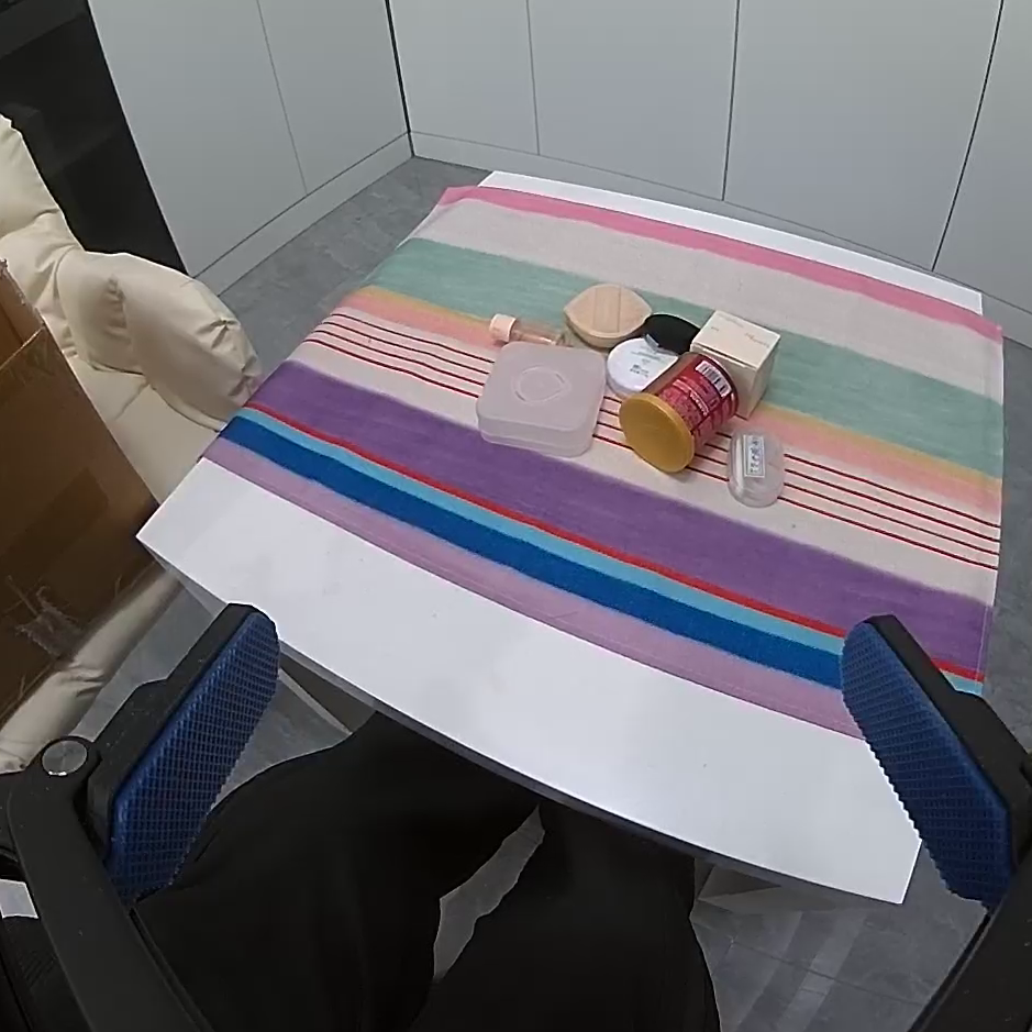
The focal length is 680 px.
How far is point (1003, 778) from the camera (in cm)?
5.9
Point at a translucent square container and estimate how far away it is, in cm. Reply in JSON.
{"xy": [543, 395], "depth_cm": 47.1}
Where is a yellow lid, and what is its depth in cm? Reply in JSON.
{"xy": [653, 429], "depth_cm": 43.0}
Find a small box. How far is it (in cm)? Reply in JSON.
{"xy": [732, 340], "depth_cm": 45.9}
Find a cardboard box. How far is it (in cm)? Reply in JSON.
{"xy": [12, 533], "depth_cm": 34.2}
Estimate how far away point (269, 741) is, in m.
0.755
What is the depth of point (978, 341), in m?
0.522
